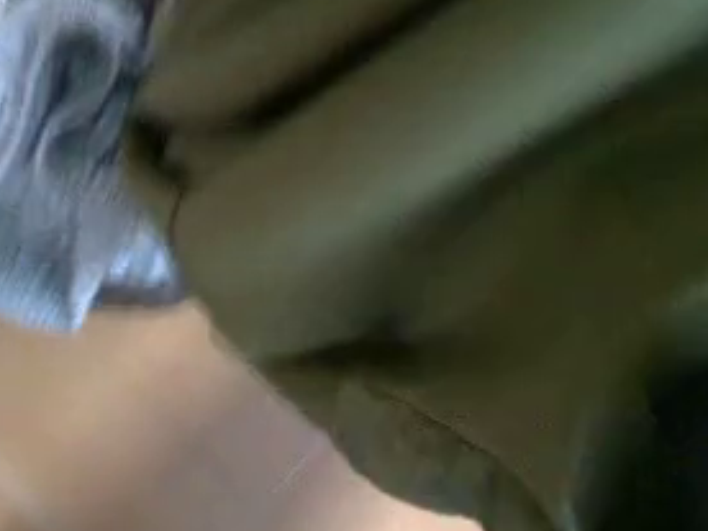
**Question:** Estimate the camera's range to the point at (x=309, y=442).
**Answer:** 34 in

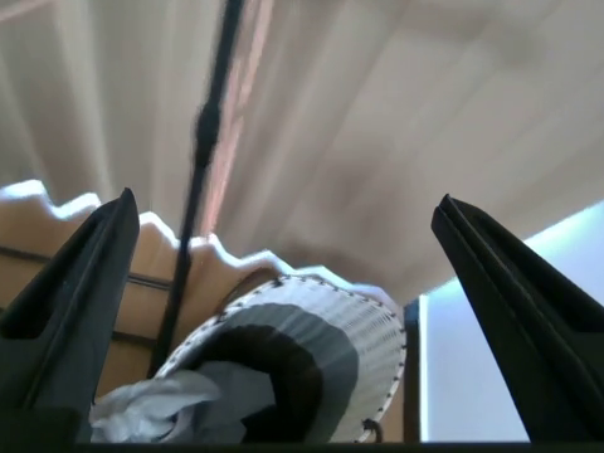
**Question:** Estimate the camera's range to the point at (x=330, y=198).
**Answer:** 43 in

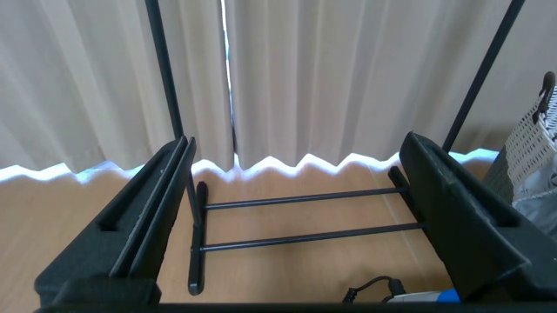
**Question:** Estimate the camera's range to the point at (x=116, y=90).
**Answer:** 35 in

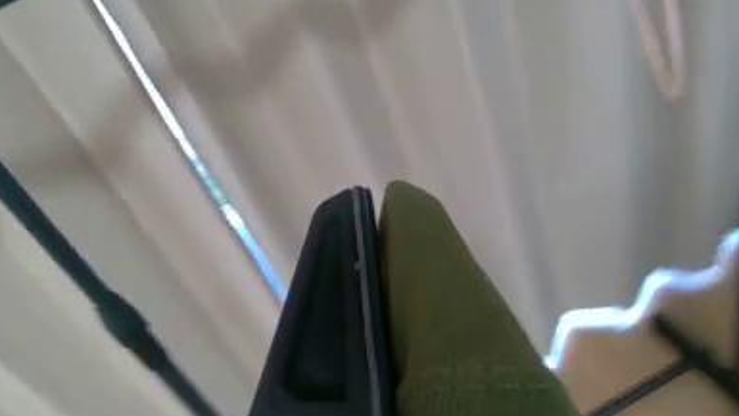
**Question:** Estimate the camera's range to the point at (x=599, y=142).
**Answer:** 39 in

